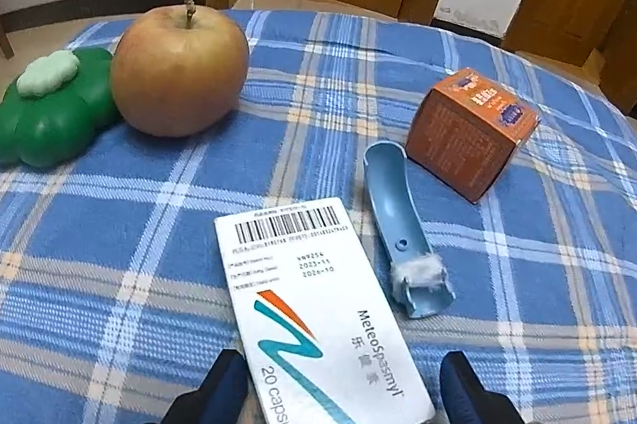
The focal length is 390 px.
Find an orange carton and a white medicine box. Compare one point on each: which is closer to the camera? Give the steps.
Orange carton: at (470, 132), depth: about 16.4 cm
White medicine box: at (319, 319), depth: about 11.7 cm
Comparison: 11.7 < 16.4
Answer: white medicine box
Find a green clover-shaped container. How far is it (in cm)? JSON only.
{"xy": [49, 115], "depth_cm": 13.7}
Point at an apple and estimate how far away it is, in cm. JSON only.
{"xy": [181, 71], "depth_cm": 13.7}
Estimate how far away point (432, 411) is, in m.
0.108
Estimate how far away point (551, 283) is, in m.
0.170
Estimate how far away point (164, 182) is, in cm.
15.8
